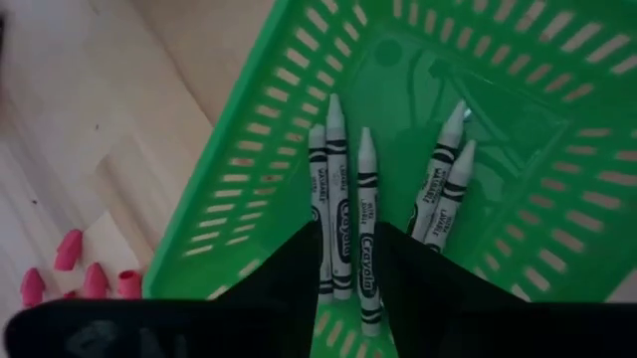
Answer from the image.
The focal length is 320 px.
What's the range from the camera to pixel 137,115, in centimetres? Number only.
18.8
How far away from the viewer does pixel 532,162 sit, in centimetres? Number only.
12.8
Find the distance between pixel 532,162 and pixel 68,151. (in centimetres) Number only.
26.1
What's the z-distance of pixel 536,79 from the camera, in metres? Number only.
0.123
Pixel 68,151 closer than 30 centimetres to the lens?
yes
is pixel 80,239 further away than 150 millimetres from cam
yes
